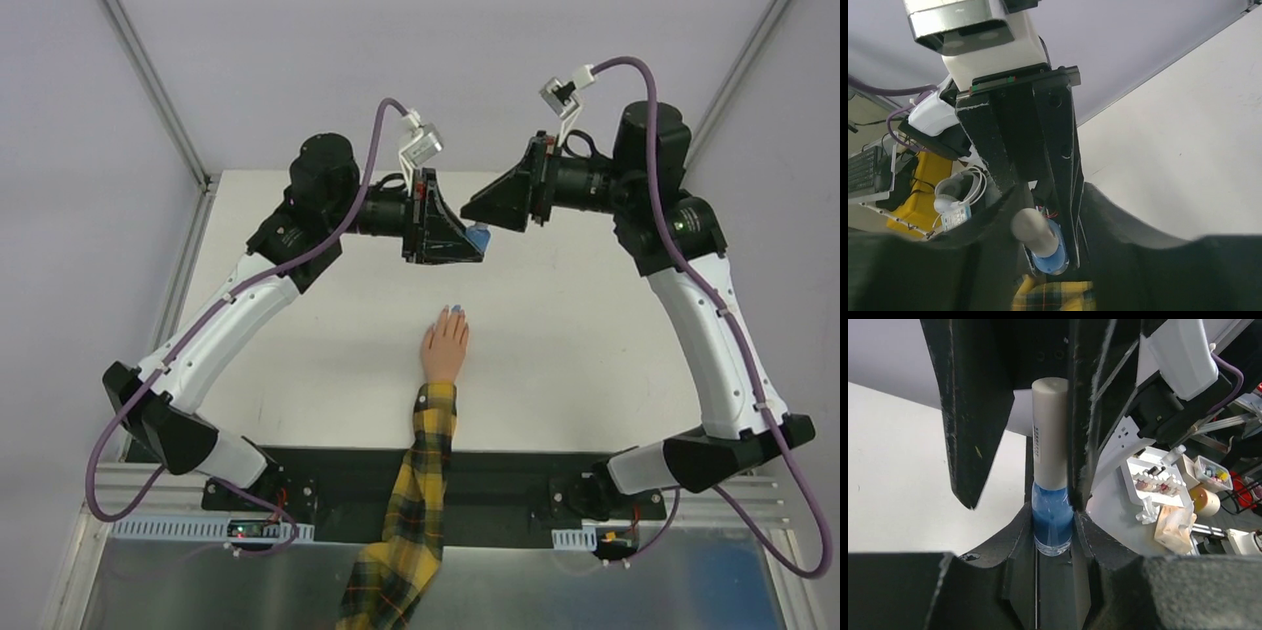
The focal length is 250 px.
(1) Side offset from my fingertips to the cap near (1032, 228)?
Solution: 0.9 cm to the left
